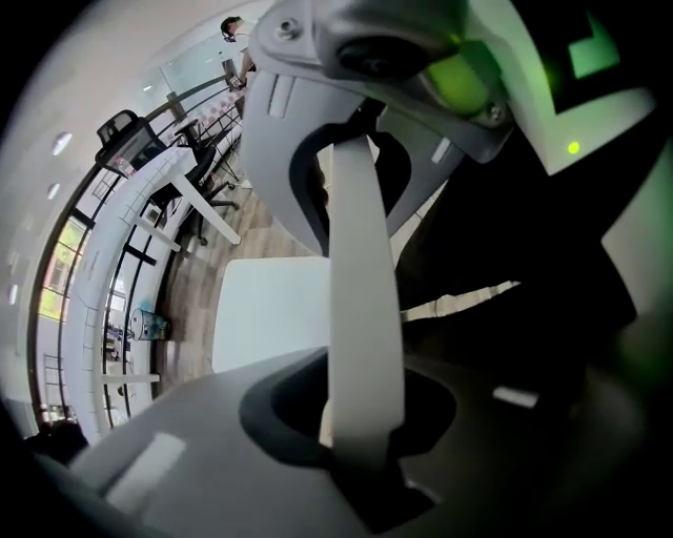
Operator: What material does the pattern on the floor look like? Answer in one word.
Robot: Wood
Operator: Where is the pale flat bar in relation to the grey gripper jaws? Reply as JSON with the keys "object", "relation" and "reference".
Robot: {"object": "pale flat bar", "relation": "between", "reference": "grey gripper jaws"}
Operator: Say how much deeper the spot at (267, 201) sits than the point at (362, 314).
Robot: Roughly 3.4 centimetres.
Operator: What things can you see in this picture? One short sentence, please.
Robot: Grey gripper jaws holding a pale bar, a white panel, white tables, black office chairs, windows and a person in the background.
